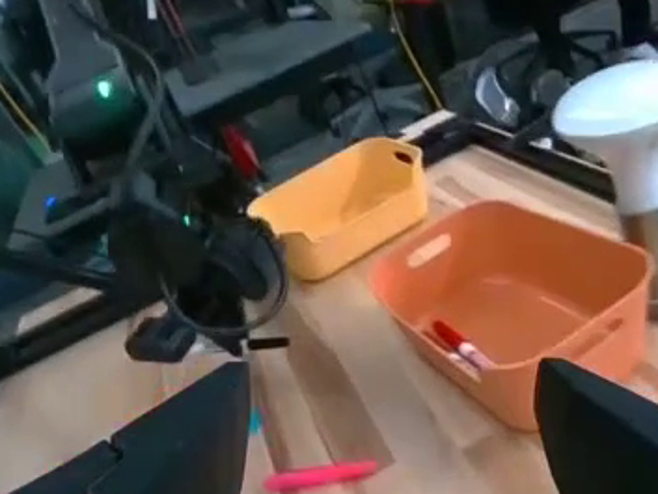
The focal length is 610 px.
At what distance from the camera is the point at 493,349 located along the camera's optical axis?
1.615ft

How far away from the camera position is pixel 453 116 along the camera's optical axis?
939mm

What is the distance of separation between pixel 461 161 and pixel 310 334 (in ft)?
1.204

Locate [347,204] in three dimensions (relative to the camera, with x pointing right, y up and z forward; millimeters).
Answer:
(26, 57, 822)

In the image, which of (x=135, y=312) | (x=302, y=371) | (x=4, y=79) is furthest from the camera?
(x=4, y=79)

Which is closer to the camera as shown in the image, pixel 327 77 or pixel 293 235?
pixel 293 235

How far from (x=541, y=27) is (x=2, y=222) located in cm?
258.1

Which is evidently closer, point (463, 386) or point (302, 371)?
point (463, 386)

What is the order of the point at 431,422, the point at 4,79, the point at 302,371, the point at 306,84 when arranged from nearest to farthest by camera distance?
the point at 431,422 < the point at 302,371 < the point at 306,84 < the point at 4,79

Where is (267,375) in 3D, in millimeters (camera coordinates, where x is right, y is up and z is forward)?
(-59, -126, 587)

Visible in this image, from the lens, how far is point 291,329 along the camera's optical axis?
642 mm

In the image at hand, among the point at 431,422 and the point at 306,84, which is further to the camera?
the point at 306,84

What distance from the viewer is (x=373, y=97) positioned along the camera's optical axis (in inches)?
146.76

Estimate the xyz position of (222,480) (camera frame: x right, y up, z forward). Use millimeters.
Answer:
(-15, -34, 87)

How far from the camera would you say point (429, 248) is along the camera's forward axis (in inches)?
21.41

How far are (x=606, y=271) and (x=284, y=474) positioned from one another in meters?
0.288

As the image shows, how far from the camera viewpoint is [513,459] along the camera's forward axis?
39.9 cm

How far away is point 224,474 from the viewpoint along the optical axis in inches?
3.46

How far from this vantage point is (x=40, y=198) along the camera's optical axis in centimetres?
132.6

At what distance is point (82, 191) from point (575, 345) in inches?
14.46

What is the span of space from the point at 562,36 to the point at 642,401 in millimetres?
3244

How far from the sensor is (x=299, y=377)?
56.5cm

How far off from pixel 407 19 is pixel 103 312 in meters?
2.162
